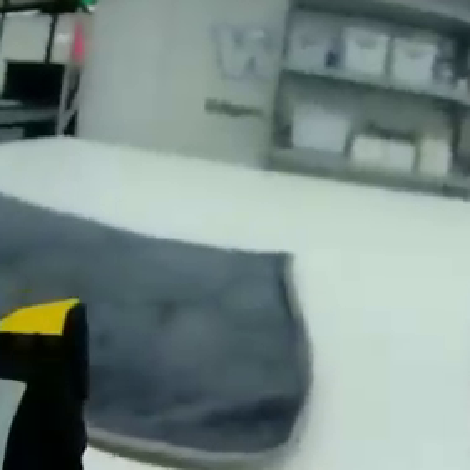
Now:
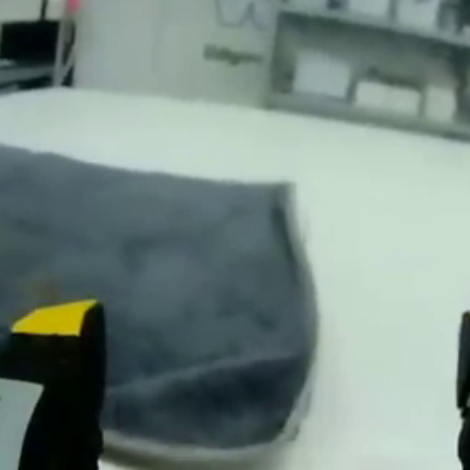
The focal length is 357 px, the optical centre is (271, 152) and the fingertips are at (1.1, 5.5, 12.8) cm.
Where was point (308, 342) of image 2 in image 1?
[304, 381]
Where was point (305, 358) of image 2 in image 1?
[301, 395]
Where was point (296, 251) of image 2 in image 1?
[293, 313]
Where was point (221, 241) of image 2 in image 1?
[230, 304]
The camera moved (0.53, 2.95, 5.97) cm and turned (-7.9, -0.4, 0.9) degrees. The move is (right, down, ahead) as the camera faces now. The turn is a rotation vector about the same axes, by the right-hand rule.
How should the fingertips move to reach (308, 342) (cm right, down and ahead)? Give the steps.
Match in image 1: (304, 381)
Lens distortion: too large to triangulate
Depth ≈ 17.1 cm
Right of the camera ≈ 2.0 cm
Down from the camera ≈ 10.2 cm
From the fingertips = (right, down, depth) − fingertips = (2.0, 10.2, 17.1) − (1.1, 5.5, 12.8) = (0.9, 4.7, 4.3) cm
If I closed now, would that point be between the fingertips? no
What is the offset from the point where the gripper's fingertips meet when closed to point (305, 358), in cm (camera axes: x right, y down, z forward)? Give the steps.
Match in image 1: (301, 395)
Lens distortion: too large to triangulate
Depth ≈ 15.5 cm
Right of the camera ≈ 1.7 cm
Down from the camera ≈ 10.2 cm
From the fingertips = (right, down, depth) − fingertips = (1.7, 10.2, 15.5) − (1.1, 5.5, 12.8) = (0.6, 4.7, 2.7) cm
If I closed now, would that point be between the fingertips? no
